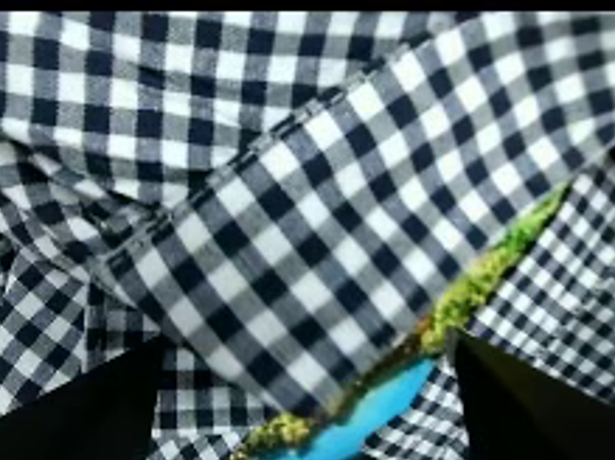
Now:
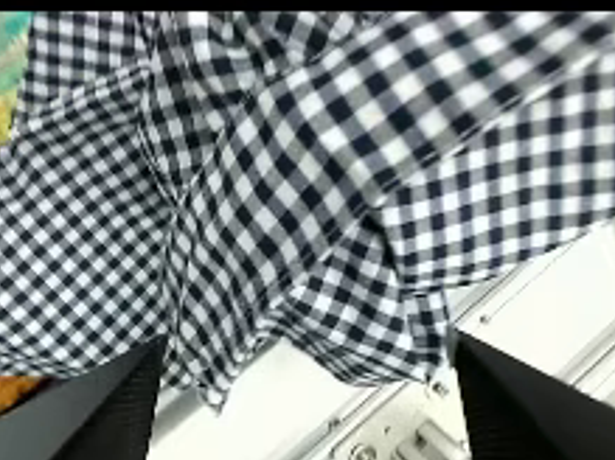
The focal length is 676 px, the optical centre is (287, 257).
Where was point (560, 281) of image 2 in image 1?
out of view
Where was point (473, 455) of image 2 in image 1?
on the gripper
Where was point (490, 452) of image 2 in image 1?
on the gripper
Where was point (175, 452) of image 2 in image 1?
out of view
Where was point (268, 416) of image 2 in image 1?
out of view
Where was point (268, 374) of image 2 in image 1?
out of view
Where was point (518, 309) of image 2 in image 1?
out of view
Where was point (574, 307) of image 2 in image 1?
out of view
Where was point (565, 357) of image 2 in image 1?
out of view
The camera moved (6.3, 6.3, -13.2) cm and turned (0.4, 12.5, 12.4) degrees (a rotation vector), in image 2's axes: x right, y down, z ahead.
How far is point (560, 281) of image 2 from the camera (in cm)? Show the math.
Same point in image 1: out of view, so can't triangulate
Depth ≈ 50.8 cm
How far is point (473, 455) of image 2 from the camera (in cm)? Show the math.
Same point in image 1: it moves with the camera, so can't triangulate
Depth ≈ 11.2 cm
